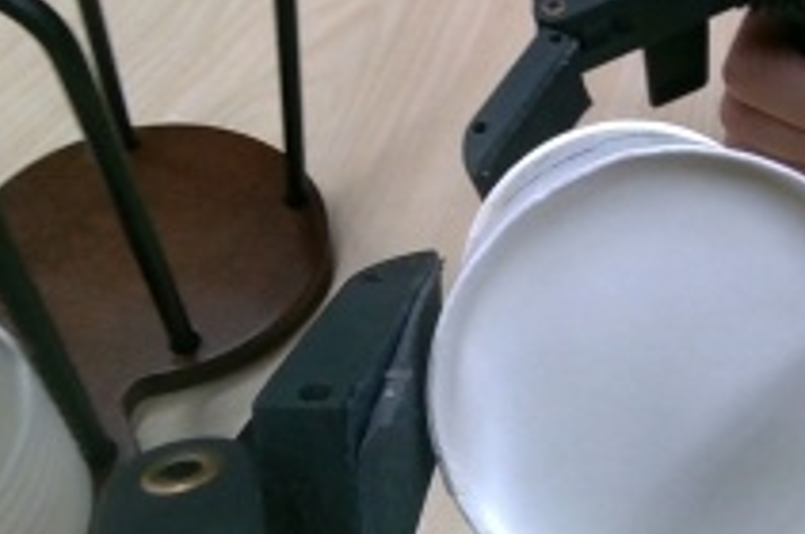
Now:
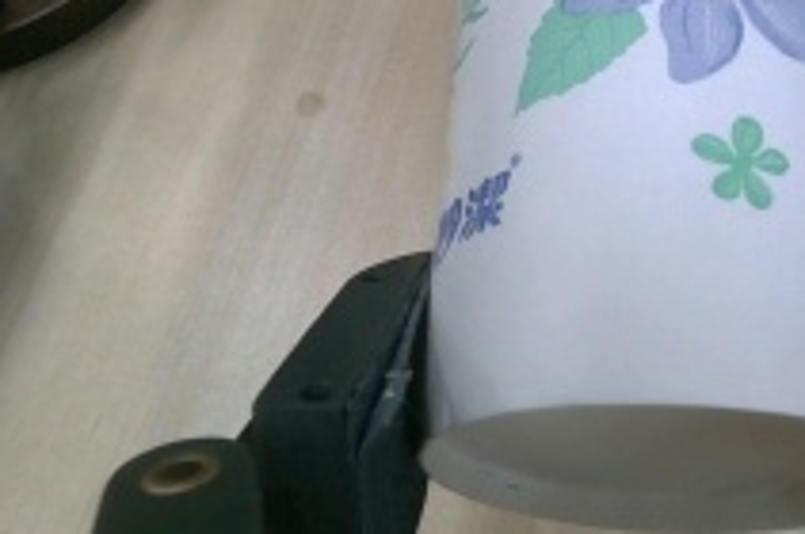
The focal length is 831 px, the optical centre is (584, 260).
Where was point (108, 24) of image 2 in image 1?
[263, 357]
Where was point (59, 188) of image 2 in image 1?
hidden
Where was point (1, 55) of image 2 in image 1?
[190, 377]
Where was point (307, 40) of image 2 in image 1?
hidden
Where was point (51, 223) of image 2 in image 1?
hidden
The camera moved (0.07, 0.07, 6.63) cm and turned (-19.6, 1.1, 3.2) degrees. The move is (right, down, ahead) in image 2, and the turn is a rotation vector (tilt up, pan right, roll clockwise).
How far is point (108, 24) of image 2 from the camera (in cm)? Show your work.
Same point in image 1: (263, 357)
Lens distortion: small
With the camera's turn undone = (263, 357) rotated by (19.6, -1.1, -3.2) degrees = (237, 88)
Shift in x = 237 − 108 = 129 px
Pixels from centre = 237 − 584 = -347 px
Depth = (focal length × move right − pixels from centre × move ahead) / shift = (831 × 0.07 − (-347) × 6.63) / 129 = (58.17 − (-2300.61)) / 129 = 2358.78 / 129 = 18.3 cm
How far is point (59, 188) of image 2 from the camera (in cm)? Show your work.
Same point in image 1: hidden, so can't triangulate
Depth by eye ≈ 16.5 cm
